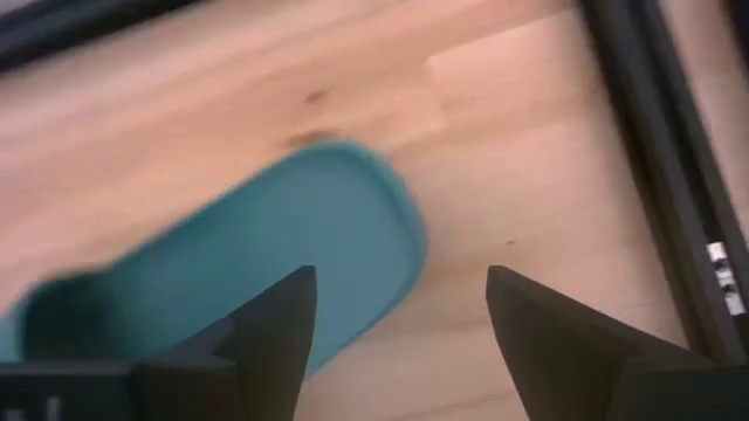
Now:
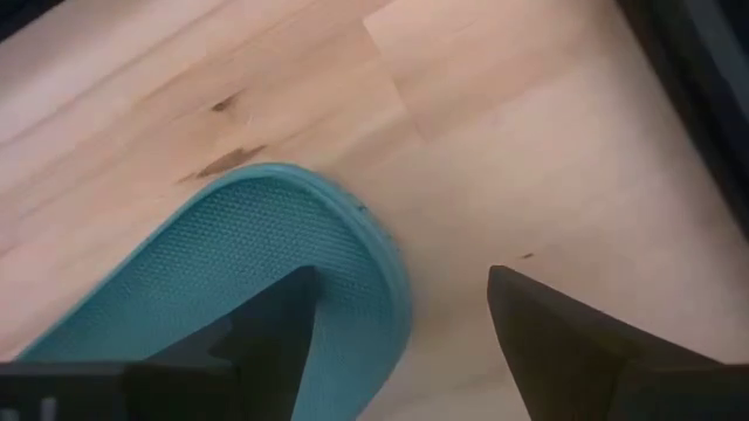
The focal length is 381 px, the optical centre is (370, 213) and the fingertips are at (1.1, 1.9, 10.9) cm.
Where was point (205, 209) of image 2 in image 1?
[288, 169]
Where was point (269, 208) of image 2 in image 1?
[337, 177]
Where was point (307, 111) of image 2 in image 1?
[374, 113]
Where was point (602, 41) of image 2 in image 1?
[587, 104]
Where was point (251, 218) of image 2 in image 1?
[322, 181]
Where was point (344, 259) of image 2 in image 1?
[382, 223]
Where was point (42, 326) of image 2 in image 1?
[138, 239]
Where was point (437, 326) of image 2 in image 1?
[436, 285]
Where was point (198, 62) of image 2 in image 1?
[302, 62]
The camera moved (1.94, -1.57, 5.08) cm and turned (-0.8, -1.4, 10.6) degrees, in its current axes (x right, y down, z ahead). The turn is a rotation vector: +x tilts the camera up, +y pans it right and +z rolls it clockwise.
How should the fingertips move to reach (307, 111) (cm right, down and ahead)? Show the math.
Same point in image 1: (374, 113)
Lens distortion: small
Without the rotation = (374, 113) rotated by (0.8, 1.4, -10.6) degrees = (364, 107)
Parallax in x = 364 - 307 = 57 px
Pixels from centre = 364 - 370 = -6 px
Depth = (focal length * move right - pixels from centre * move ahead) / parallax = (381 * 1.94 - (-6) * 5.08) / 57 = (739.14 - (-30.48)) / 57 = 769.62 / 57 = 13.5 cm
Right of the camera = (x - centre x) * depth / focal length = (307 - 370) * 13.5 / 381 = -2.2 cm
Down from the camera = (y - centre y) * depth / focal length = (111 - 213) * 13.5 / 381 = -3.6 cm
From the fingertips = (right, down, depth) - fingertips = (-2.2, -3.6, 13.5) - (1.1, 1.9, 10.9) = (-3.3, -5.5, 2.6) cm
Between the fingers? no
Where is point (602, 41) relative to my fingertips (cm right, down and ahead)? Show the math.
Same point in image 1: (587, 104)
Lens distortion: small
Without the rotation = (587, 104) rotated by (0.8, 1.4, -10.6) degrees = (576, 57)
Parallax in x = 576 - 602 = -26 px
Pixels from centre = 576 - 370 = 206 px
Depth = (focal length * move right - pixels from centre * move ahead) / parallax = (381 * 1.94 - 206 * 5.08) / (-26) = (739.14 - 1046.48) / (-26) = -307.34 / (-26) = 11.8 cm
Right of the camera = (x - centre x) * depth / focal length = (602 - 370) * 11.8 / 381 = 7.2 cm
Down from the camera = (y - centre y) * depth / focal length = (41 - 213) * 11.8 / 381 = -5.3 cm
From the fingertips = (right, down, depth) - fingertips = (7.2, -5.3, 11.8) - (1.1, 1.9, 10.9) = (6.1, -7.2, 0.9) cm
Between the fingers? no
